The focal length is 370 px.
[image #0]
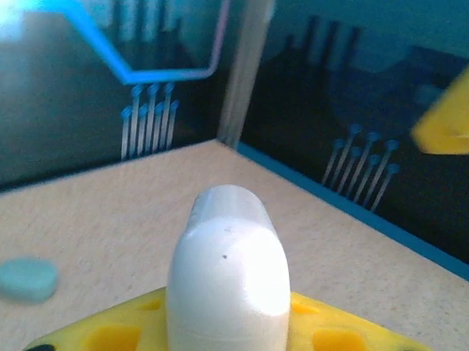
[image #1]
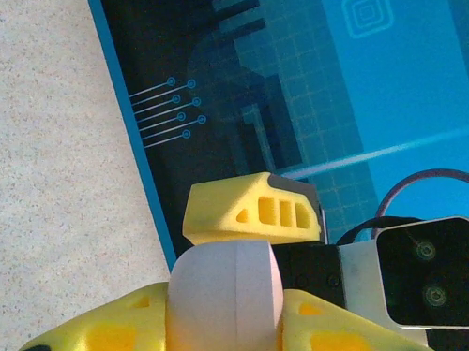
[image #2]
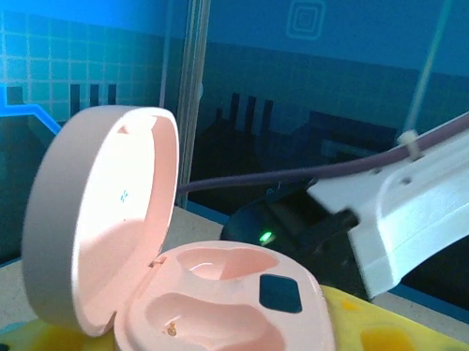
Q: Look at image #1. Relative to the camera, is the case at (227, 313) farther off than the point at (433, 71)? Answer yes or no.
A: no
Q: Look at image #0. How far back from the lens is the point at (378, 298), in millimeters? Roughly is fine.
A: 485
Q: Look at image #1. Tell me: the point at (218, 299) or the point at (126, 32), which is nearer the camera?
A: point at (218, 299)
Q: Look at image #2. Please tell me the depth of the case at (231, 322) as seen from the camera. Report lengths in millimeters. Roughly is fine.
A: 71
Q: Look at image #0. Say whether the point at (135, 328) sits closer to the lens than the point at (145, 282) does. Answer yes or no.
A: yes
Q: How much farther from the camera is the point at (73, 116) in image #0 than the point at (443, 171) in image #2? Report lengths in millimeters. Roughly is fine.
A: 374
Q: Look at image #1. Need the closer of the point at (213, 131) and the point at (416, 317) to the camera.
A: point at (416, 317)
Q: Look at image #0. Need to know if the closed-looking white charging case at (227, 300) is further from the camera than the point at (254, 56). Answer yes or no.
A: no
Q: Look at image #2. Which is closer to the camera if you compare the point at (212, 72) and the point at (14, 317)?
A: point at (14, 317)
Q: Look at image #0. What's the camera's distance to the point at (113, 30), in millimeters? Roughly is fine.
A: 549
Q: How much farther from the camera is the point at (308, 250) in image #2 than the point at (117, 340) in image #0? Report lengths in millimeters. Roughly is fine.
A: 106
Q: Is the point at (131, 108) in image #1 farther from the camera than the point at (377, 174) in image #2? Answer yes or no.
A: yes
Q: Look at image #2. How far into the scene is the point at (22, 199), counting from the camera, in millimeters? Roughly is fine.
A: 617
